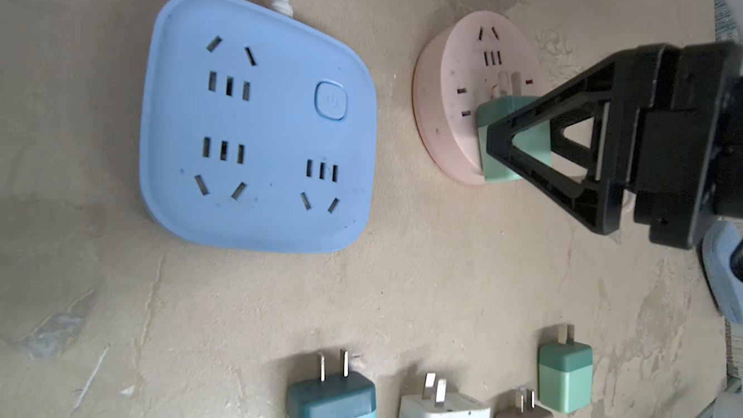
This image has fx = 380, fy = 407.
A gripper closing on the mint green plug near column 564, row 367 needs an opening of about 4.7 cm.
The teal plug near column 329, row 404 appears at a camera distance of 18.3 cm.
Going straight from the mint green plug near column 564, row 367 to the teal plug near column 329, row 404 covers 20.2 cm.
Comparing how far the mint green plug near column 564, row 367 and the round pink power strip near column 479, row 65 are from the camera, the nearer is the round pink power strip.
